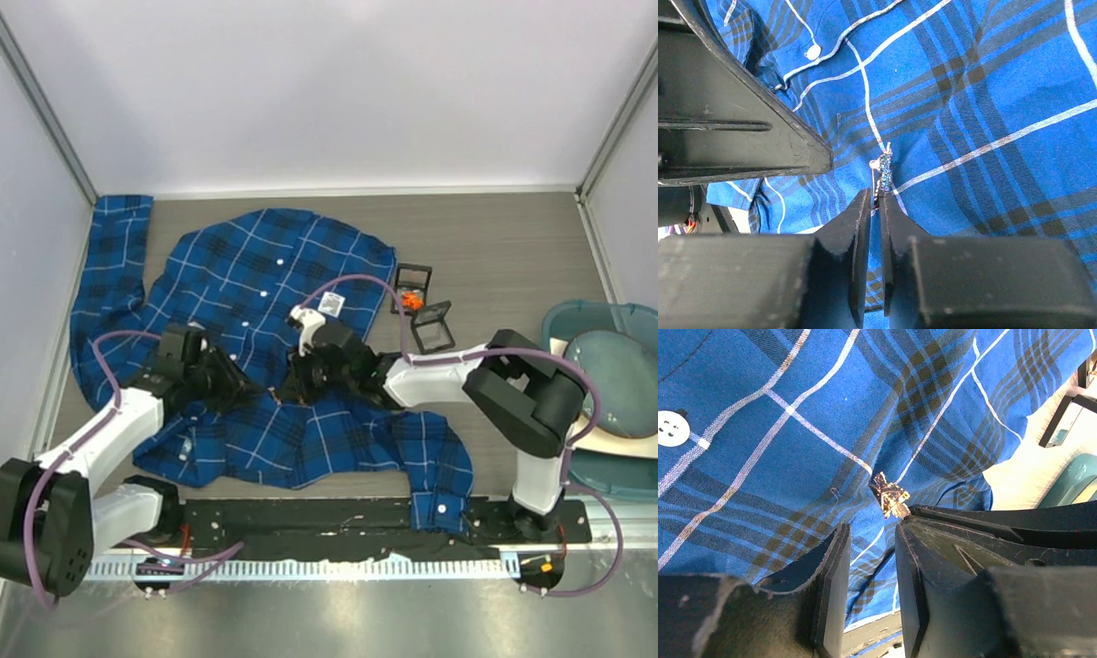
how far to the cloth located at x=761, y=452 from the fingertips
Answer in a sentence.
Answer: I estimate 68 mm.
